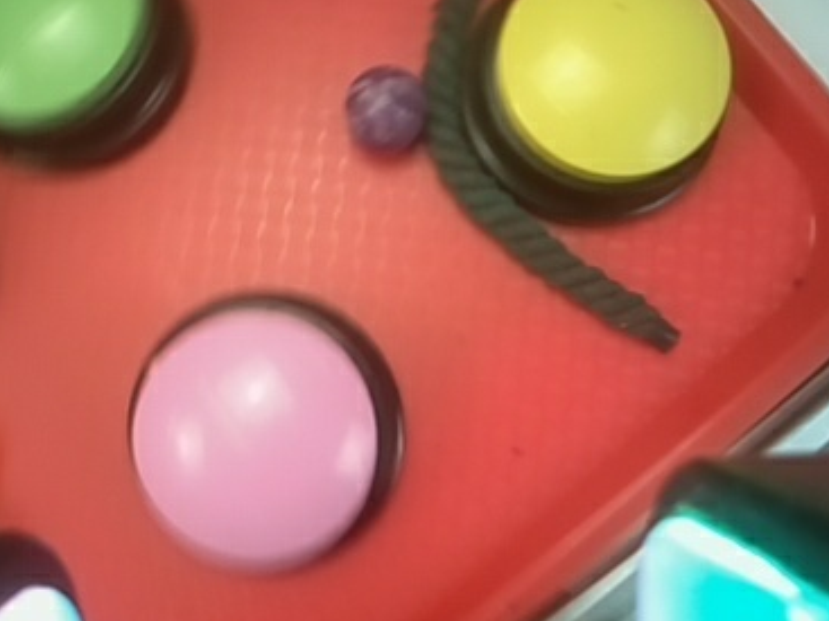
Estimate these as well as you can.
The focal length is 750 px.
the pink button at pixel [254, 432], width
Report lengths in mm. roughly 72 millimeters
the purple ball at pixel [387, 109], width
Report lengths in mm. roughly 25 millimeters
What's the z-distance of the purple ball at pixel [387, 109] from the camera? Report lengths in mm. About 235 millimeters.
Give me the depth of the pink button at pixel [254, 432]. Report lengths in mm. Around 215 millimeters.
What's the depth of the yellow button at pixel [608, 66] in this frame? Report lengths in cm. It's 21.4 centimeters away.
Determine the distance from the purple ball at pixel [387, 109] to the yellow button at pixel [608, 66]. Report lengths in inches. It's about 2.7 inches.
